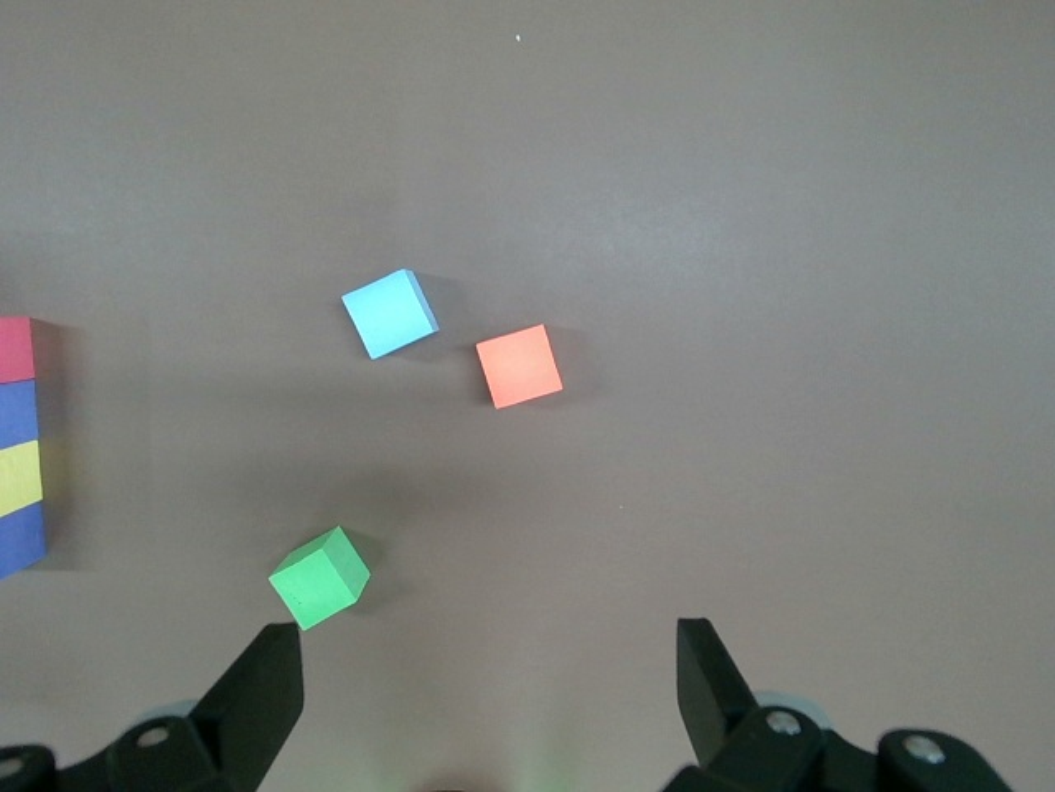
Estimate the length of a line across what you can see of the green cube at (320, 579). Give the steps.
Actual size ~ 7.8 cm
Edge pixels: (284, 602), (358, 556)
Size in the image = sqrt((358 - 284)**2 + (602 - 556)**2) = 87 px
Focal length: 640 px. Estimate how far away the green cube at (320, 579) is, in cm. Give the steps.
Distance = focal length * actual size / size in the image = 640 * 7.8 / 87 = 57.4 cm
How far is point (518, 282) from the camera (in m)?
0.61
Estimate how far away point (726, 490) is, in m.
0.64
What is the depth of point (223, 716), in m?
0.11
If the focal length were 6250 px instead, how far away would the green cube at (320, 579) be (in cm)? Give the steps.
Distance = focal length * actual size / size in the image = 6250 * 7.8 / 87 = 560.3 cm
